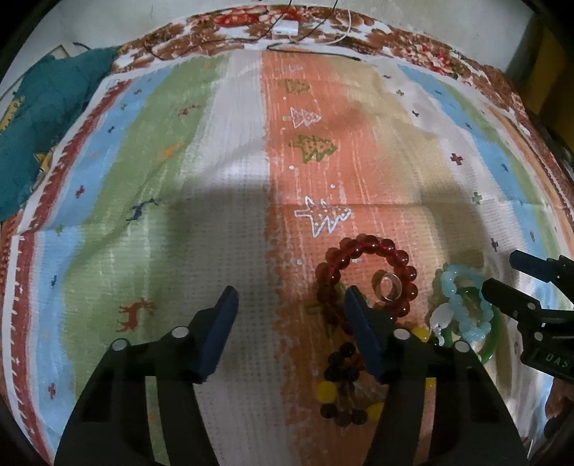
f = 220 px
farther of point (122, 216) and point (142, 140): point (142, 140)
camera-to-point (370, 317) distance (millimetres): 88
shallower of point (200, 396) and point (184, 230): point (200, 396)
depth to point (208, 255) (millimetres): 144
